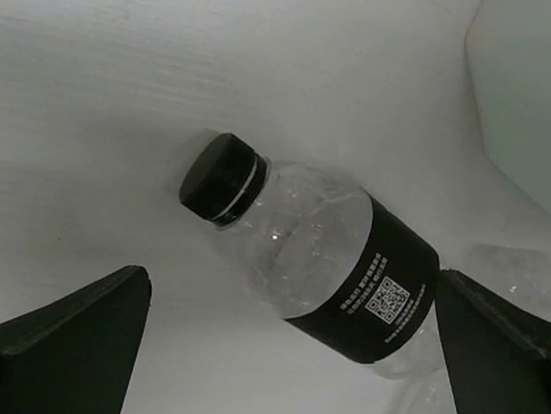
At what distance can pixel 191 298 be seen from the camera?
243mm

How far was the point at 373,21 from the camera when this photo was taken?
0.664 feet

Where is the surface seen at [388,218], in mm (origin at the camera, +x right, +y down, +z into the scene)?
(45, 5, 204)

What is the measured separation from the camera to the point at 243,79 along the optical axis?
20.1cm

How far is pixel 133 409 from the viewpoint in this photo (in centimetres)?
26.6

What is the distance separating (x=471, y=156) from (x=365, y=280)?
0.098 metres

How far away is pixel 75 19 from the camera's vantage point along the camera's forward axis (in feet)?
0.581

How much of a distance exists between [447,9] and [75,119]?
15.1 cm

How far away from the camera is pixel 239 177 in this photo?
0.183 metres

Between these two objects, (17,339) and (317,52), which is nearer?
(17,339)

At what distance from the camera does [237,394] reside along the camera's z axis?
0.281 meters

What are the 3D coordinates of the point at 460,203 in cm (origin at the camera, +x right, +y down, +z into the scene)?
(9.4, -0.2, 25.7)

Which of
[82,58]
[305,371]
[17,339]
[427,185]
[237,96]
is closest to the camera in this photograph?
[17,339]

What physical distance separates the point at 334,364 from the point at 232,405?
0.060m

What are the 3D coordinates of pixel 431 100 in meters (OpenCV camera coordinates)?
(0.069, -0.047, 0.225)

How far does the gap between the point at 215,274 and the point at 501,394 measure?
162 mm

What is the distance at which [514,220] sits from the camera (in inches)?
10.74

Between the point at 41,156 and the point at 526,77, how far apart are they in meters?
0.180

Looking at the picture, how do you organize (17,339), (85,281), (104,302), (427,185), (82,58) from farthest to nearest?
1. (427,185)
2. (85,281)
3. (82,58)
4. (104,302)
5. (17,339)

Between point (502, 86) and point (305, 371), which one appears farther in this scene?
point (305, 371)

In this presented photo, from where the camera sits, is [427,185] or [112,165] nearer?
[112,165]

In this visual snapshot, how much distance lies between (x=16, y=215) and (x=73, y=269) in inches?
1.26

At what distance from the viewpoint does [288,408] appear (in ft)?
0.972
